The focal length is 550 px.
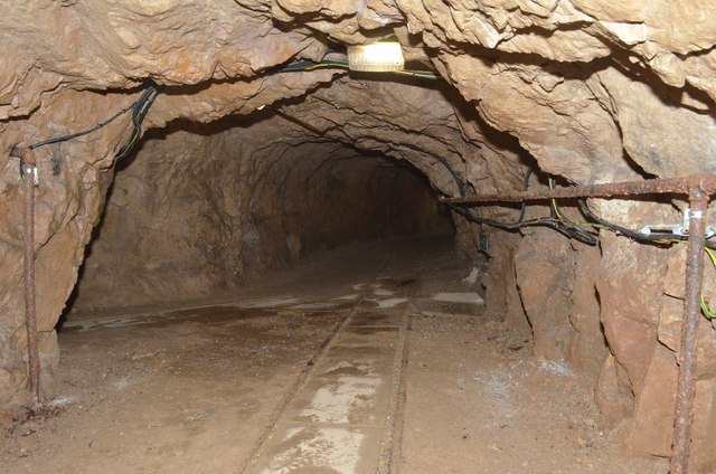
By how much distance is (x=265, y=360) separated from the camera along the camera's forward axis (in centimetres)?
735

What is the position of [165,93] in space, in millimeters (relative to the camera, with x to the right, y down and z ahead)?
(-2418, -1801, 6844)

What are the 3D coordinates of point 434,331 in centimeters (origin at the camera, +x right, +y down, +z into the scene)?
(124, 153, 882)

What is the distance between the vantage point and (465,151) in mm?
9258

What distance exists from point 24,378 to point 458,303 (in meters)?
7.85

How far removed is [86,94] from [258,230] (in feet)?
30.4

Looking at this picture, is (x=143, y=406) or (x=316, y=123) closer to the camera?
(x=143, y=406)

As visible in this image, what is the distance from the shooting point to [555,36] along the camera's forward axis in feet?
11.4

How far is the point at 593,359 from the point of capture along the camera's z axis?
595 centimetres

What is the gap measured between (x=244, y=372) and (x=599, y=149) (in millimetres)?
4797

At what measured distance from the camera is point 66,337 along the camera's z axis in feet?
29.0

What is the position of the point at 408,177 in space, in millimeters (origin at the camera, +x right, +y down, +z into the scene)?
(2530, -2975, 27156)

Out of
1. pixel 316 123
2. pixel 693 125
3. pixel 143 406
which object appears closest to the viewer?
pixel 693 125

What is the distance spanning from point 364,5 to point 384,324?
5893 mm

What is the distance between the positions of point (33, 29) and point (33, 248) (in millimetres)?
2411

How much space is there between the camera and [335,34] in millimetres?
5125

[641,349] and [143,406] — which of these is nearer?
[641,349]

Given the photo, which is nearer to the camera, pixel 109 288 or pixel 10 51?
pixel 10 51

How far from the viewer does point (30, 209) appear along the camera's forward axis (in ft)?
19.1

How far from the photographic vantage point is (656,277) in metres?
4.50

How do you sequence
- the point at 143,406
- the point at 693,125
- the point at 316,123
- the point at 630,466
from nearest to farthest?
the point at 693,125 < the point at 630,466 < the point at 143,406 < the point at 316,123

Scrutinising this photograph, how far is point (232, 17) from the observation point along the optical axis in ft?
16.2

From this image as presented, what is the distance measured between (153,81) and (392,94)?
3517mm
